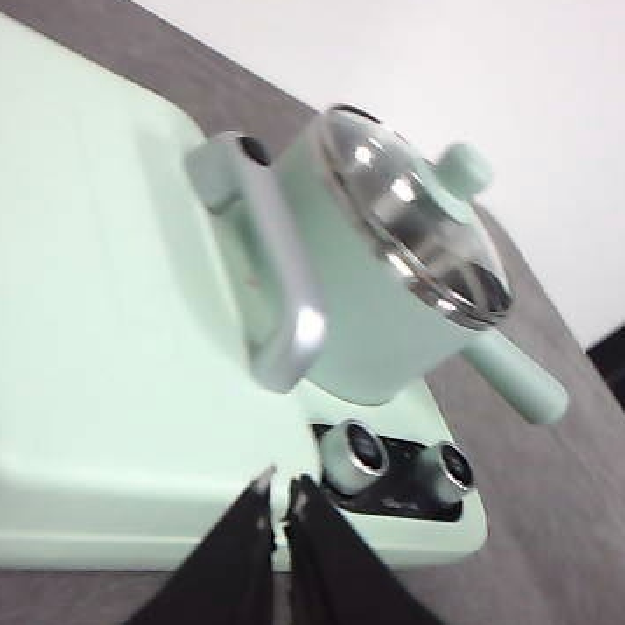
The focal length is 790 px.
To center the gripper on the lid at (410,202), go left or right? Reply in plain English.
The lid at (410,202) is positioned to the gripper's right.
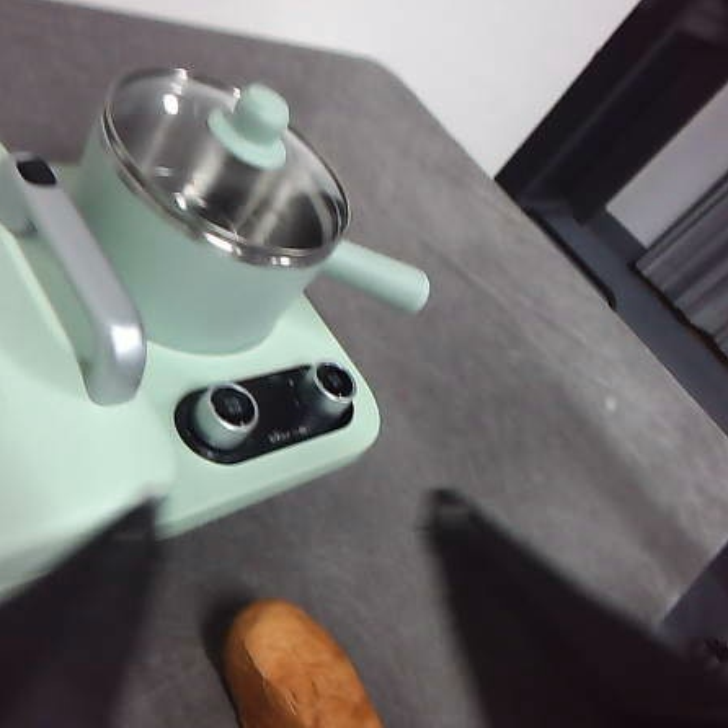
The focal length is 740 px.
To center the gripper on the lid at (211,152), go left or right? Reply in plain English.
The lid at (211,152) is positioned to the gripper's left.
